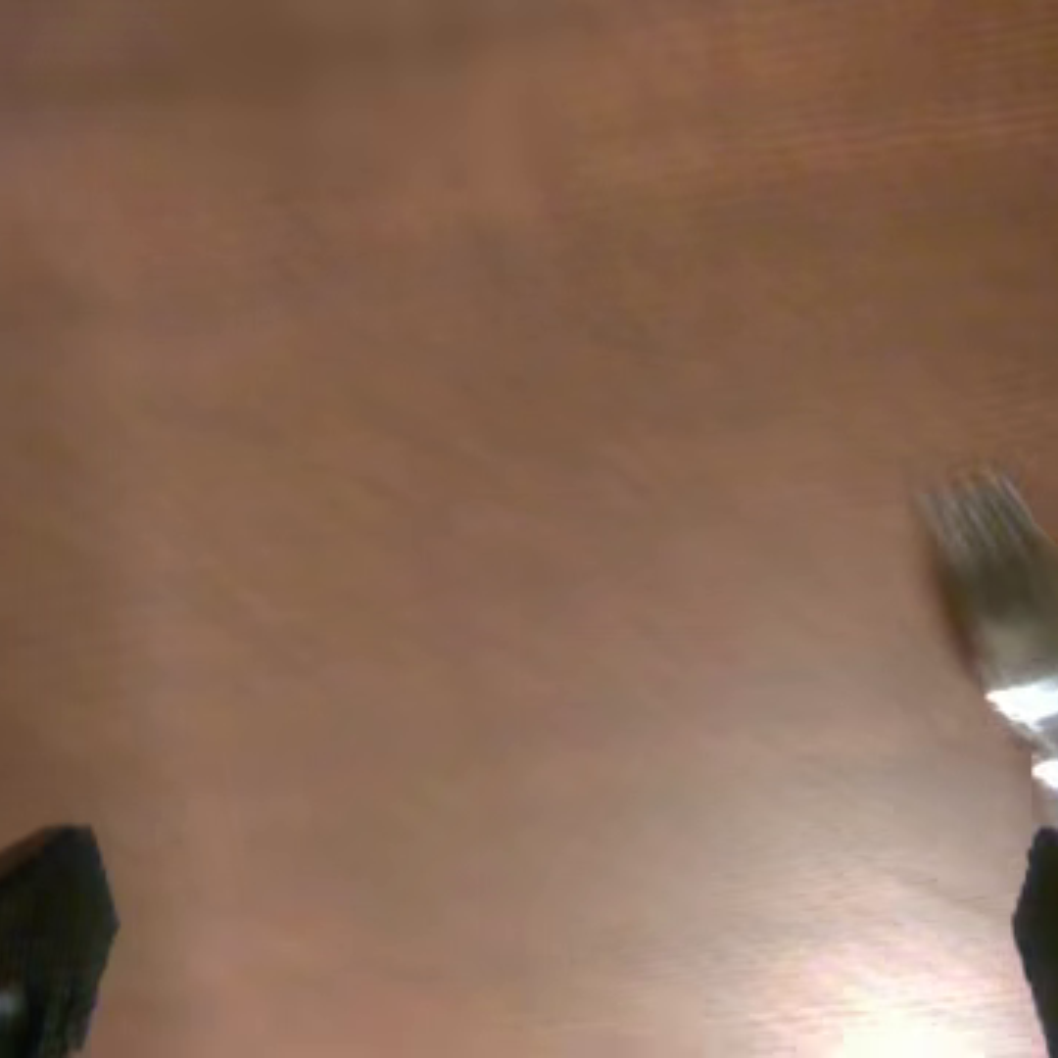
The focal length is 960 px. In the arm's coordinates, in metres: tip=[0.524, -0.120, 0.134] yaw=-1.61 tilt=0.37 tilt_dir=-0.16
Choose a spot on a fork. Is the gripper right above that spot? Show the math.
Fork: pixel (1021, 612)
Going straight down, the gripper lands at: (528, 635)
Gap right in the picture ≈ 0.121 m
Gap up in the picture ≈ 0.007 m
Picture right, in the arm's axes = (cos(yaw), sin(yaw)) = (cos(-1.61), sin(-1.61)) = (-0.039, -0.999)
Picture up, in the arm's axes = (-sin(yaw), cos(yaw)) = (0.999, -0.039)
Move = gap right × picture right + gap up × picture up = 0.121 × (-0.039, -0.999) + 0.007 × (0.999, -0.039) = (0.002, -0.121) m
Goal = tip + move = (0.524, -0.120) + (0.002, -0.121) = (0.526, -0.241) m
Distance to move = √(0.002² + (-0.121)²) = 0.121 m
Lined up (within 0.02 m)? 0.121 ≥ 0.02, so no
